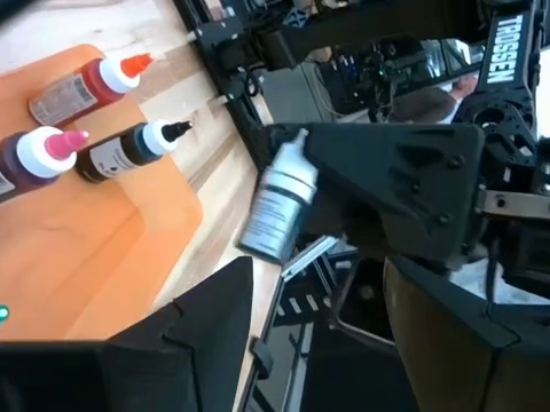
[request] how far forward must the claw go to be level with the white cap @ (39, 164)
Use cm. No need to be exact.
[reply] 11 centimetres
[request] What horizontal-and-vertical displacement aligns the gripper with the white cap @ (39, 164)? Use cm. No need to be exact.
[reply] left by 15 centimetres and up by 1 centimetre
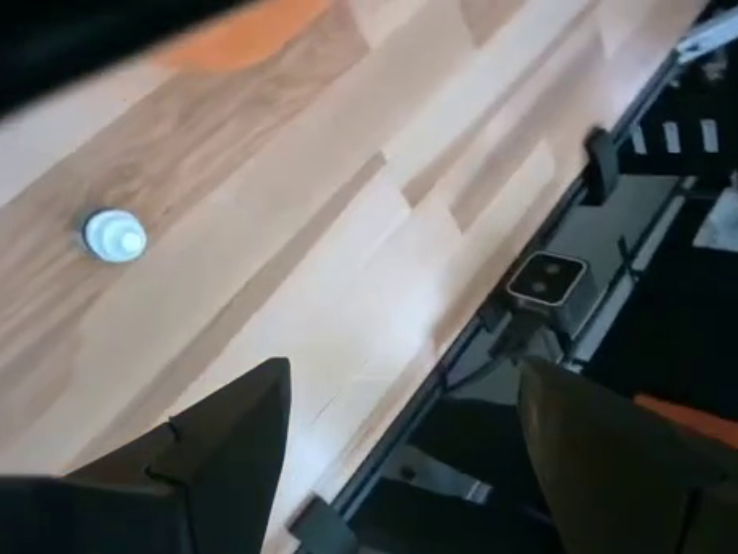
[request] how far forward must the claw go to be level with the white cap @ (113, 230)
Use cm. No need to be exact.
[reply] 7 centimetres
[request] What horizontal-and-vertical displacement aligns the gripper with the white cap @ (113, 230)? Use cm. No need to be exact.
[reply] left by 9 centimetres and up by 2 centimetres
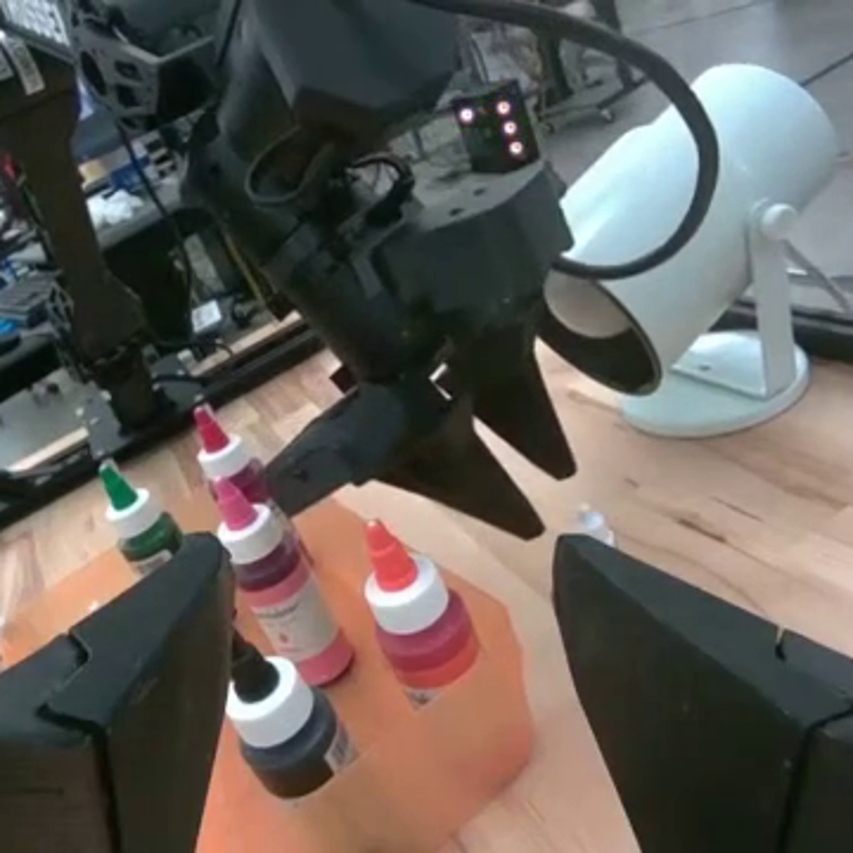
[request] how far forward must the claw go to be level with the big white cylinder @ (629, 197)
Use cm. No need to be exact.
[reply] 29 centimetres
[request] What horizontal-and-vertical displacement aligns the gripper with the dark food coloring bottle @ (297, 742)? Use cm. No need to be exact.
[reply] left by 2 centimetres and down by 13 centimetres
